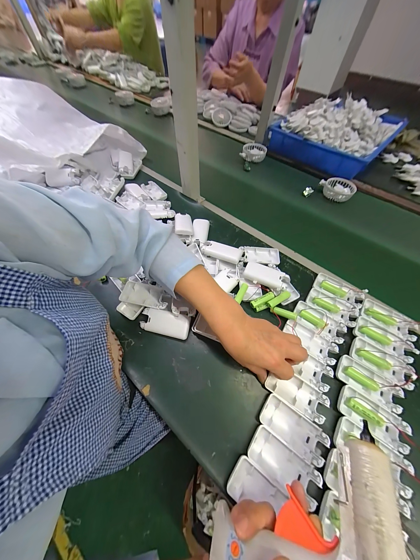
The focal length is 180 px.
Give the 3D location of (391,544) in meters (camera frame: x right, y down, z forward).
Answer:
(0.154, 0.225, 0.157)

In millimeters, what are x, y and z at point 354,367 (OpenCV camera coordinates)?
(247, 149, 313)

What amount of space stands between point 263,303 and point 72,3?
2292 millimetres

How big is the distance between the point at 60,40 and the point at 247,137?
1506mm

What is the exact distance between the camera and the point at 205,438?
27.7 centimetres

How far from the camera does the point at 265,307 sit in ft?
1.217

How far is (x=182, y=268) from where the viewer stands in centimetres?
27.3

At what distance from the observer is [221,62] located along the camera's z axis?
936mm

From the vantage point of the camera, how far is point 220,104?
2.927 feet

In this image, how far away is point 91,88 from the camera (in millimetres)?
1094

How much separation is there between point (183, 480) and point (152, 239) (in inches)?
39.13

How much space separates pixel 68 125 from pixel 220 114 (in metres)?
0.601

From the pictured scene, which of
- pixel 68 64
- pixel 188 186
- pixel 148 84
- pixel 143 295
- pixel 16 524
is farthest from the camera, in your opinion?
pixel 68 64

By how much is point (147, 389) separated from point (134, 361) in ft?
0.174

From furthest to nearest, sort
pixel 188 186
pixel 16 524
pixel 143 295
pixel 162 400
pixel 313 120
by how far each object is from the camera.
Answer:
pixel 313 120
pixel 188 186
pixel 143 295
pixel 162 400
pixel 16 524

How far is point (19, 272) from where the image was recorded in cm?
16.9

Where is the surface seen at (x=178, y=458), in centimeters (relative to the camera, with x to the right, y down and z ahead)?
(-13.7, 77.3, 79.8)

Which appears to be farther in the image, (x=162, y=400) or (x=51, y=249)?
(x=162, y=400)

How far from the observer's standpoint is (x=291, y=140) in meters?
0.647

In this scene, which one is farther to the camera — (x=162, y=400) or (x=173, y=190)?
(x=173, y=190)

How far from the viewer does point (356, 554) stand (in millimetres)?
162

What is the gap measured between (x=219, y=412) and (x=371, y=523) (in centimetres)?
18.4

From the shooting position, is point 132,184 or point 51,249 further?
point 132,184
